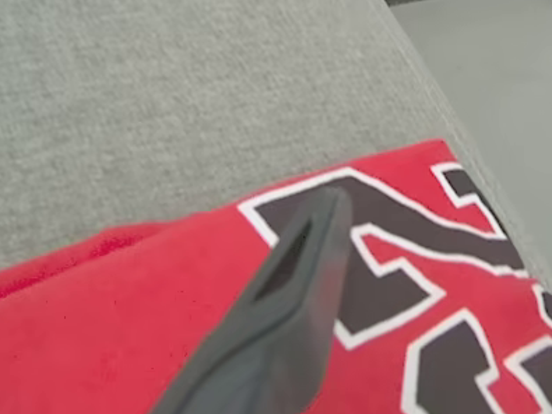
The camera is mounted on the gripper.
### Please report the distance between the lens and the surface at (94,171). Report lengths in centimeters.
The depth is 19.0cm.

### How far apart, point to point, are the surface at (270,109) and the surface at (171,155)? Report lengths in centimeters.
The distance is about 3.2cm.

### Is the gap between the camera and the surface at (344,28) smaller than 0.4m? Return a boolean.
True

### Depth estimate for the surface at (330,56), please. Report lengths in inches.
The camera is 8.9in from the surface at (330,56).

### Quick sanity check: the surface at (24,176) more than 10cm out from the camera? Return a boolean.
True

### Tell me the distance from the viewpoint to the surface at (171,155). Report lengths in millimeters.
195mm from the camera.

